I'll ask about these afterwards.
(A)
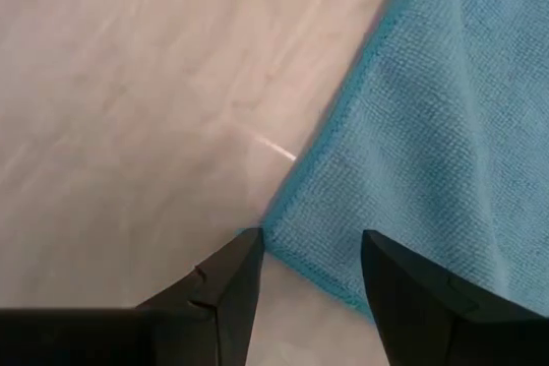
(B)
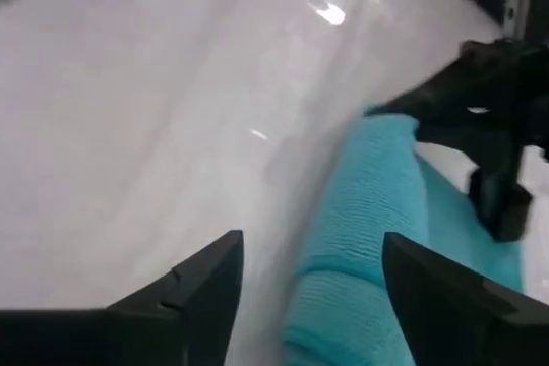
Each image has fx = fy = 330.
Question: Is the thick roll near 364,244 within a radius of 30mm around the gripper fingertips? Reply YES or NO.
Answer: NO

